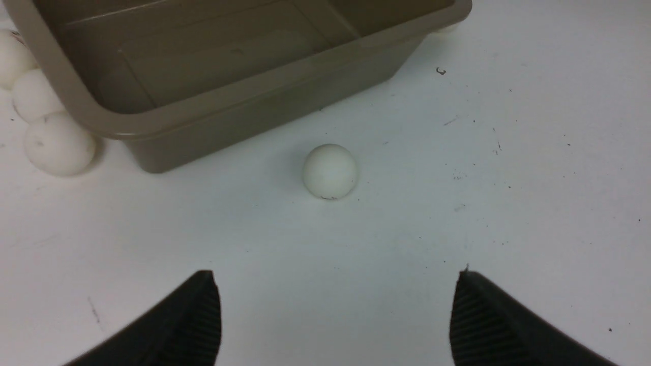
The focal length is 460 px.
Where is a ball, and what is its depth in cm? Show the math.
Position in the image: (331, 173)
Edge pixels: (302, 171), (358, 171)
Apparent size = 358 − 302 = 56 px
Physical size ≈ 3.9 cm
Depth = focal length × physical size / apparent size = 460 × 3.9 / 56 = 32.0 cm
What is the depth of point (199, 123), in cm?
24.9
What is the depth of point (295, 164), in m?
0.348
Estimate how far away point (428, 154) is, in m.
0.384
